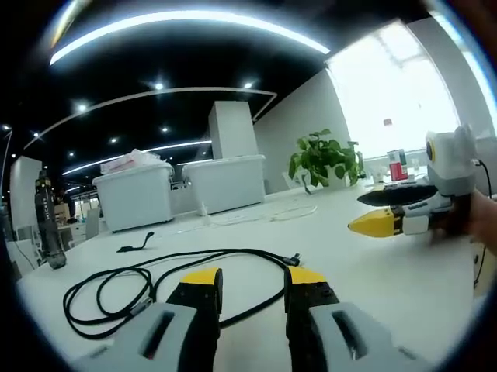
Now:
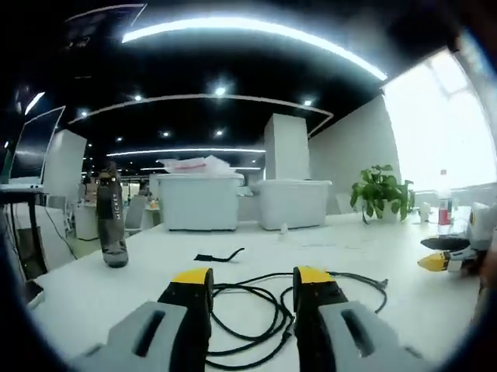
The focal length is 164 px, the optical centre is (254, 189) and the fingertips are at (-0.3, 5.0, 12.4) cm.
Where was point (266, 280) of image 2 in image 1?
[163, 262]
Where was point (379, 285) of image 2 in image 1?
[285, 262]
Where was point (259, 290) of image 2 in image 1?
[145, 270]
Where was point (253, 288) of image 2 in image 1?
[142, 269]
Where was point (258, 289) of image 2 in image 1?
[143, 270]
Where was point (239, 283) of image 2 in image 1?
[133, 266]
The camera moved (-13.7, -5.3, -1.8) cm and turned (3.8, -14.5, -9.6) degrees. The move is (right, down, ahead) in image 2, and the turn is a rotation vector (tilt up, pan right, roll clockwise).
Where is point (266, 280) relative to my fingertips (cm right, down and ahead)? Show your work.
Match in image 1: (163, 262)
Lens distortion: too large to triangulate
Depth ≈ 27.8 cm
Right of the camera ≈ 2.4 cm
Down from the camera ≈ 17.6 cm
Offset = (right, down, depth) − fingertips = (2.4, 17.6, 27.8) − (-0.3, 5.0, 12.4) = (2.7, 12.6, 15.4) cm
Between the fingers? no
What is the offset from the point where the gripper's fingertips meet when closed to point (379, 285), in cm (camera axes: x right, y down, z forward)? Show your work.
Match in image 1: (285, 262)
Lens distortion: too large to triangulate
Depth ≈ 17.6 cm
Right of the camera ≈ 20.9 cm
Down from the camera ≈ 16.1 cm
Offset = (right, down, depth) − fingertips = (20.9, 16.1, 17.6) − (-0.3, 5.0, 12.4) = (21.2, 11.1, 5.2) cm
Between the fingers? no
